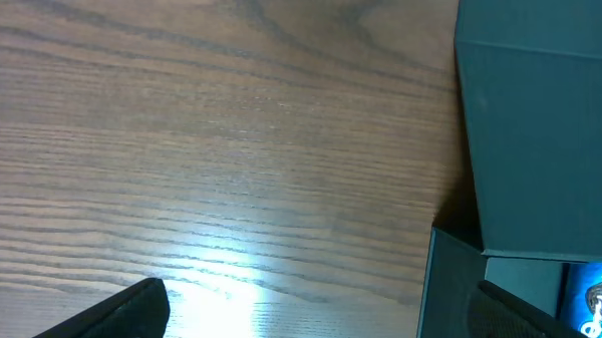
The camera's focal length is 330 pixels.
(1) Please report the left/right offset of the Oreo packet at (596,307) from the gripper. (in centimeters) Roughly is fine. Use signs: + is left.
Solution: -25
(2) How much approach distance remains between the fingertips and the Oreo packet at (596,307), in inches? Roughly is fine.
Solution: 5
